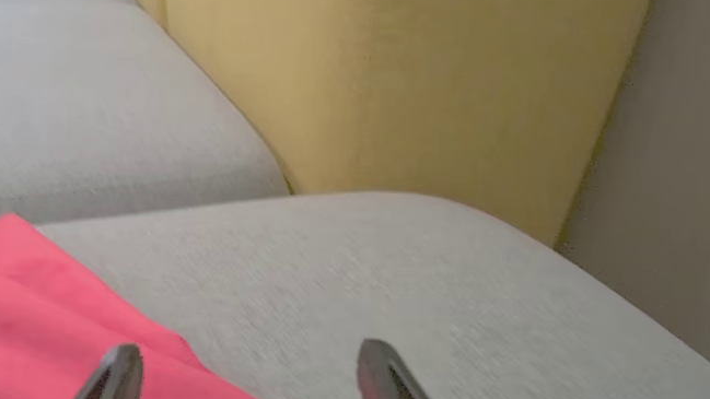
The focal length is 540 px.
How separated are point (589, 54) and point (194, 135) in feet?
1.239

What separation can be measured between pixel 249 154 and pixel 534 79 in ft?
0.895

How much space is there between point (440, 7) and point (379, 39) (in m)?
0.052

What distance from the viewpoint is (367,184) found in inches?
21.92

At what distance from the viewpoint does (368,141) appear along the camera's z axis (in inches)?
21.28

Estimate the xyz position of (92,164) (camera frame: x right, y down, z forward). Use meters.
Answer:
(-0.243, -0.037, 0.483)

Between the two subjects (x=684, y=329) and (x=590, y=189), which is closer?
(x=684, y=329)

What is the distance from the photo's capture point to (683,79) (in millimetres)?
588

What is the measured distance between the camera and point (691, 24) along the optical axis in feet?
1.904

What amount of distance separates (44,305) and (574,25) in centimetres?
51.1

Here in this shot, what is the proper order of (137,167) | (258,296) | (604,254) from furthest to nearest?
(604,254)
(137,167)
(258,296)

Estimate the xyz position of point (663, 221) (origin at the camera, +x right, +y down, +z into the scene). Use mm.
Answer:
(301, 27, 609)

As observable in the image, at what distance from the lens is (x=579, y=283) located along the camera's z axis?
0.355m

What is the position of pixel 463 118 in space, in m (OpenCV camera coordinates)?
(0.095, -0.070, 0.552)

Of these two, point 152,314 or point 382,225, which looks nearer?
point 152,314

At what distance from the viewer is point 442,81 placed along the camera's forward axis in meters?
0.527

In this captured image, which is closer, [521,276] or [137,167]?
[521,276]

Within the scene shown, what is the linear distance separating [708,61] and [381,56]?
0.293m

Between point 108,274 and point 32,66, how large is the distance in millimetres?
557

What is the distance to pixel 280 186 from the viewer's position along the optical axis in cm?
57.7

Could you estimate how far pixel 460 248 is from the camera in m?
0.361

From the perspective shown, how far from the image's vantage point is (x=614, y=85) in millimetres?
616

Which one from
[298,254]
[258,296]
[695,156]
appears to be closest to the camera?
[258,296]
